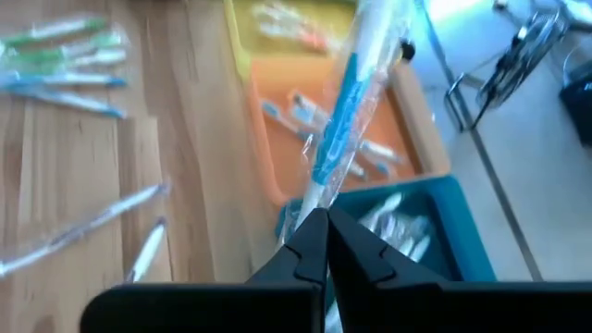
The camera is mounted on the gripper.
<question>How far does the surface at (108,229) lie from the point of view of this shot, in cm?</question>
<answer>about 30.9 centimeters</answer>
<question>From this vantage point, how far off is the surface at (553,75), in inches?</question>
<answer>about 93.1 inches</answer>
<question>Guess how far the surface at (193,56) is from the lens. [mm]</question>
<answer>about 416 millimeters</answer>
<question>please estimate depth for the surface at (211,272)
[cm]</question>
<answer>about 32.5 centimeters</answer>
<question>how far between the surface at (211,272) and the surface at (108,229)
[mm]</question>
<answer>about 115 millimeters</answer>
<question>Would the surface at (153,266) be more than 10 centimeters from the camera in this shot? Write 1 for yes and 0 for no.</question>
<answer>1</answer>
